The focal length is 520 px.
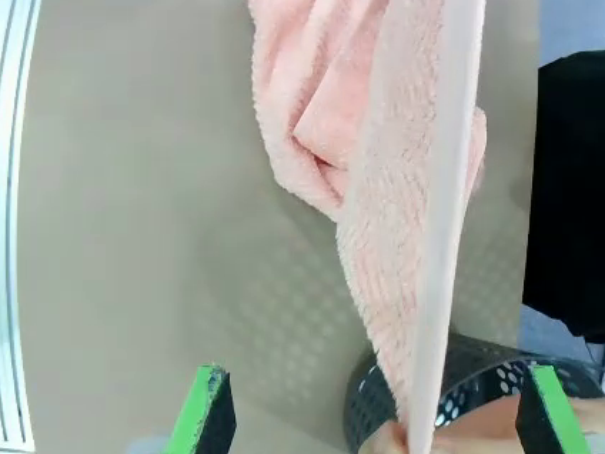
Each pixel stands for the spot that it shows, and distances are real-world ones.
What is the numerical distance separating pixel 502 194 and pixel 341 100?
10.11 inches

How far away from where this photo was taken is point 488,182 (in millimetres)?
598

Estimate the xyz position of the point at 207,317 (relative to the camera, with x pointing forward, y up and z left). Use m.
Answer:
(0.533, -0.094, 0.101)

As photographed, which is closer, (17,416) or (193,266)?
(193,266)

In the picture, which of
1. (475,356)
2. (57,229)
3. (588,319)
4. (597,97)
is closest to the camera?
(475,356)

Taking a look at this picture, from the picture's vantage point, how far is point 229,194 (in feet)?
1.735

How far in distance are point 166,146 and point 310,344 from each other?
0.262 meters

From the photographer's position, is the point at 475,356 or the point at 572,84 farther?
the point at 572,84

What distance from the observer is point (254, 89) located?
510mm

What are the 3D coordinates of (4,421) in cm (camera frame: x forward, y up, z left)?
(61.7, -26.9, 43.1)

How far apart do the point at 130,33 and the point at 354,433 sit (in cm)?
47.5

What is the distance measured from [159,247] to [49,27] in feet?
0.860

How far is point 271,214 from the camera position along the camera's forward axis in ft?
1.774

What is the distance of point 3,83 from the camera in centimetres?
59.3

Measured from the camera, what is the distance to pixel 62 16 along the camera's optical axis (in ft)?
1.553

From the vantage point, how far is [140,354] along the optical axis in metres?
0.519

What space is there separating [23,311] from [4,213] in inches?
7.39

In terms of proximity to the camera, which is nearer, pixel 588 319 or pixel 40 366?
pixel 40 366

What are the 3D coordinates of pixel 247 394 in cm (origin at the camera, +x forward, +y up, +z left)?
(54.9, -18.4, 6.3)

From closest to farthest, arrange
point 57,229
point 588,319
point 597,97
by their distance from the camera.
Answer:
point 57,229 → point 597,97 → point 588,319

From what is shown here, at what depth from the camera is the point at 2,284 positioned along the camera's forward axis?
611 millimetres

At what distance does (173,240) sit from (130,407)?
18.9cm

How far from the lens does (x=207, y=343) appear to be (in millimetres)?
535
